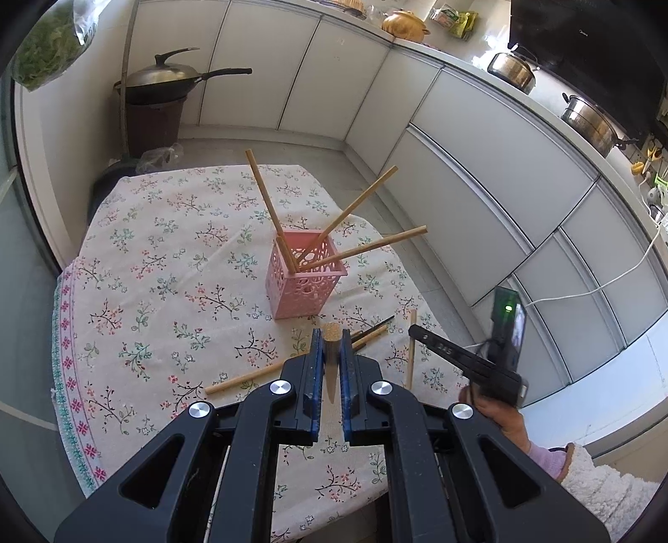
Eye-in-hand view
Question: From this vantage point, how far off is the wok @ [164, 83]? Round it.
Answer: Estimated at 51 cm.

Question: Tell me whether the floral tablecloth @ [164, 251] is closer to the camera than the point at [296, 280]. True or false?
Answer: false

Question: Can you tell if the bamboo chopstick @ [332, 361] is more than 5 cm away from the camera? True or false?
Answer: true

Question: What's the distance between the pink lattice holder @ [302, 277] and the wok @ [164, 83]? Round it.
Answer: Approximately 80 cm.

Question: Is the distance from the camera to the pink lattice holder @ [302, 277] smaller than the distance from the camera to the point at [445, 133]? True or false?
Answer: true

